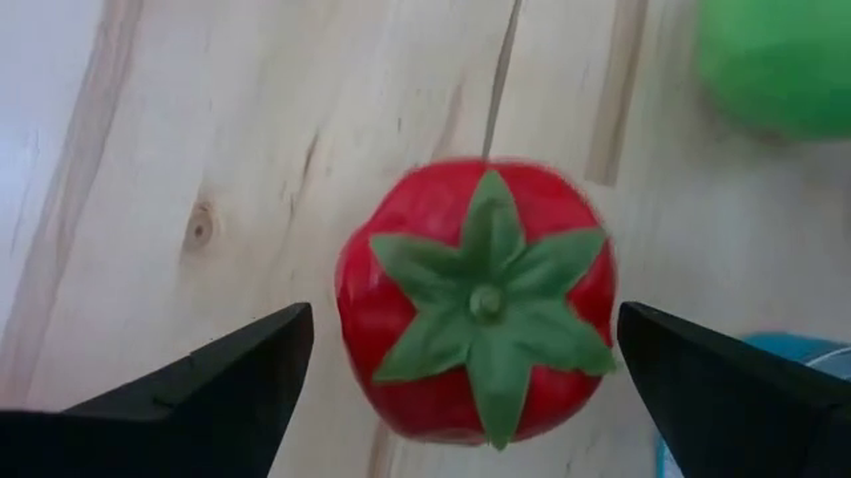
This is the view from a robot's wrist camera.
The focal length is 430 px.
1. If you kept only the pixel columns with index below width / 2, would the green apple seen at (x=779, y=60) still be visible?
no
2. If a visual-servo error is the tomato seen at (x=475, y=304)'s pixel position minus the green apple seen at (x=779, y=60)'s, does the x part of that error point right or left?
left
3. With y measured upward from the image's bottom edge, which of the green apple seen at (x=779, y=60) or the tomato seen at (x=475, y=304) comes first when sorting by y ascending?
the tomato
